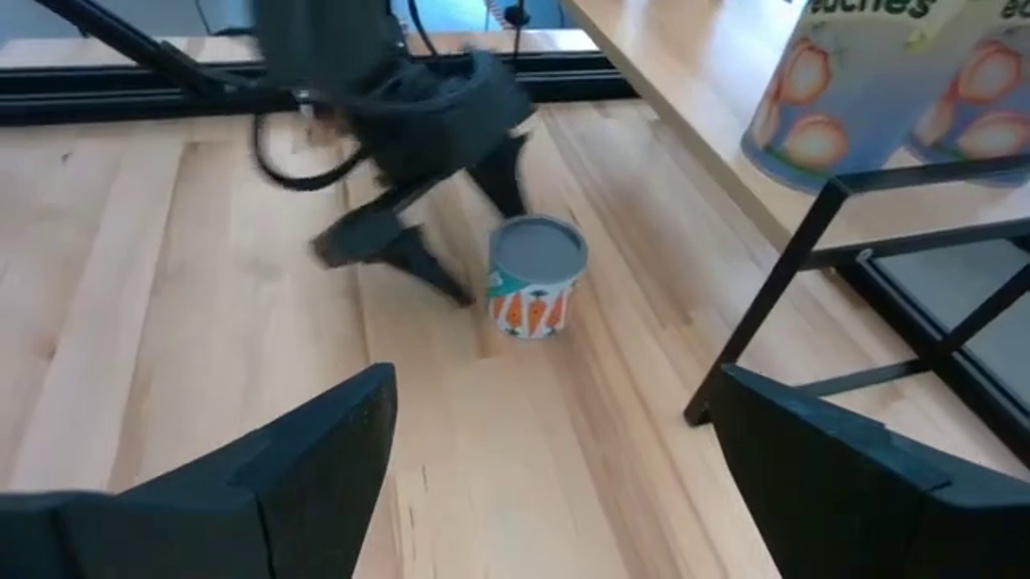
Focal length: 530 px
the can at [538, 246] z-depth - 34.7 centimetres.
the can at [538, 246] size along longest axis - 8.3 centimetres.
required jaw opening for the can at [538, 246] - 5.5 centimetres.
